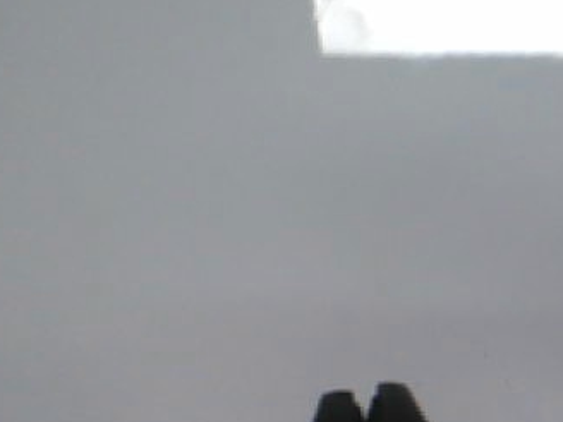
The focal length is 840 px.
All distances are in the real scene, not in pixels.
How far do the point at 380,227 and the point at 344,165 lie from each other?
2.8cm

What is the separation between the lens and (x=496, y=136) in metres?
0.305

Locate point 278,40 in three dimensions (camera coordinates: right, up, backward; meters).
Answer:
(-0.001, 0.067, -0.333)

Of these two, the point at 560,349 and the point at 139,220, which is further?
the point at 139,220

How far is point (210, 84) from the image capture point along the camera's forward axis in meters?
0.335

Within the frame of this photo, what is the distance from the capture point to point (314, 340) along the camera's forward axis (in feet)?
0.999

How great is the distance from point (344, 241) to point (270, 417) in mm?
69

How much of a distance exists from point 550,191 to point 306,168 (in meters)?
0.091

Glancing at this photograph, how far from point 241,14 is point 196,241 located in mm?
92

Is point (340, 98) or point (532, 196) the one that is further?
point (340, 98)

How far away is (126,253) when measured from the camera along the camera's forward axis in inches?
12.92

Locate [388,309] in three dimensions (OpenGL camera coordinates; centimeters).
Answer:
(3.9, -3.6, -30.1)

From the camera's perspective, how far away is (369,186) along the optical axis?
1.023 feet

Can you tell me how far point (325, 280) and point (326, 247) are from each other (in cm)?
1.2

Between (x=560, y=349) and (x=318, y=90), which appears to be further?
(x=318, y=90)

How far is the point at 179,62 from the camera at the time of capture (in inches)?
13.41

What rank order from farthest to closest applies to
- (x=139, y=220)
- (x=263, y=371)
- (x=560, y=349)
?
(x=139, y=220) > (x=263, y=371) > (x=560, y=349)

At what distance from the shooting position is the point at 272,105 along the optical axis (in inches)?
12.91

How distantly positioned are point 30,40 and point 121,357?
136 mm

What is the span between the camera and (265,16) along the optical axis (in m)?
0.337

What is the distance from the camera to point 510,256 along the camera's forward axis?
0.295 m

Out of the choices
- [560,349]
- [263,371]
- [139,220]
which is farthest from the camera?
[139,220]

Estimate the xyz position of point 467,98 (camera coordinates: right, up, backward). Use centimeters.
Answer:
(7.0, 4.2, -31.1)
